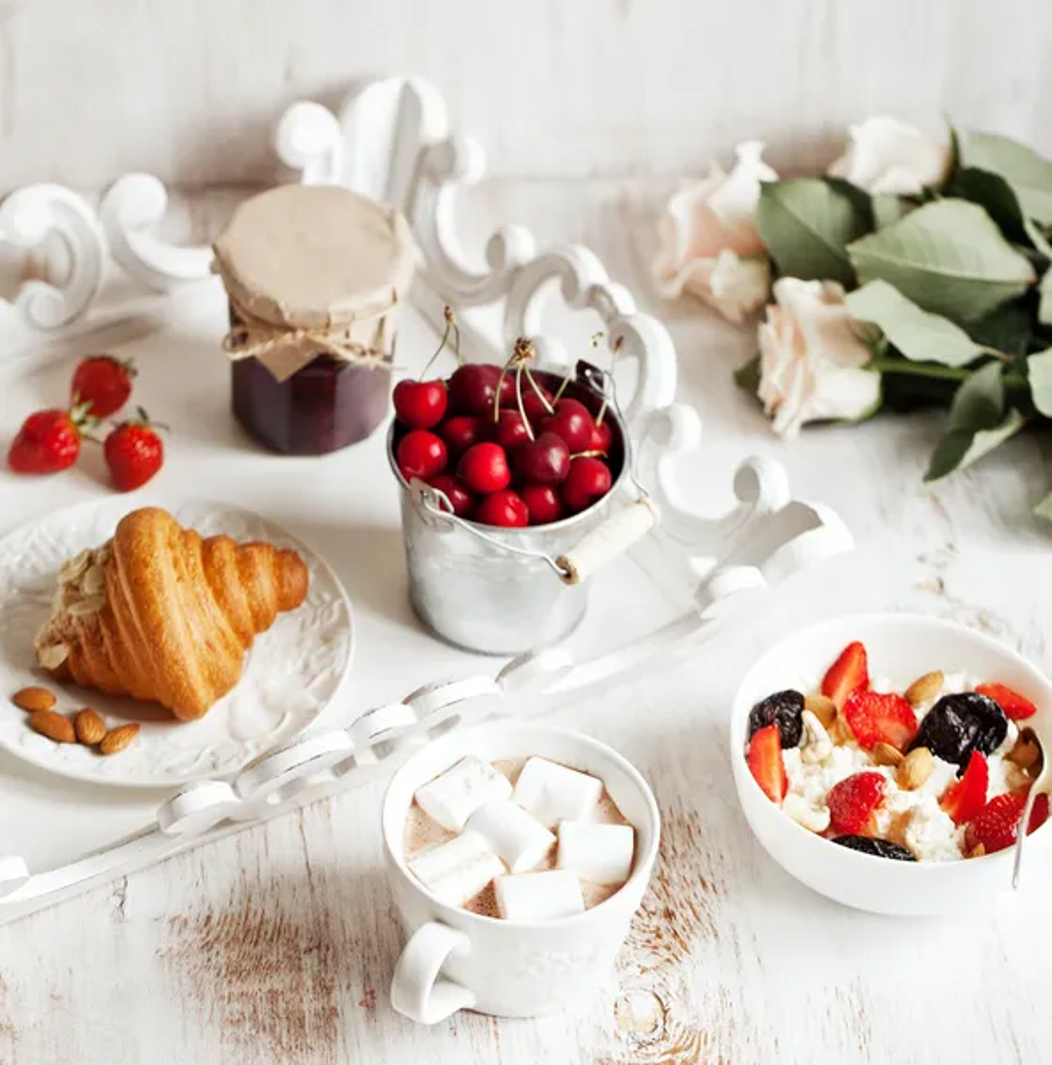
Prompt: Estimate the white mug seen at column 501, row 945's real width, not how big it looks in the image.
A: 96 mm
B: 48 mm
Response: A

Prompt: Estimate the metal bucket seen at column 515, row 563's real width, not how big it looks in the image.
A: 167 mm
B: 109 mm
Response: B

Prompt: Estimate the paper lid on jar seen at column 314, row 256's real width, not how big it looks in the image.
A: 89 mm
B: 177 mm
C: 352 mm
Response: A

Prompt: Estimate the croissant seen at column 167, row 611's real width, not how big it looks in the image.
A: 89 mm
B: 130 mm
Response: A

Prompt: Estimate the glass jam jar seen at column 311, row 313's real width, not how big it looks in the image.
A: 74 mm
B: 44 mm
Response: A

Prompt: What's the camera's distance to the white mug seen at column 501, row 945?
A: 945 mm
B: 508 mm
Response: A

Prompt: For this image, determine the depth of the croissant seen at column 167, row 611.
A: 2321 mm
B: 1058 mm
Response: B

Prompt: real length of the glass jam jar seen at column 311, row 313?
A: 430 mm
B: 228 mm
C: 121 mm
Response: C

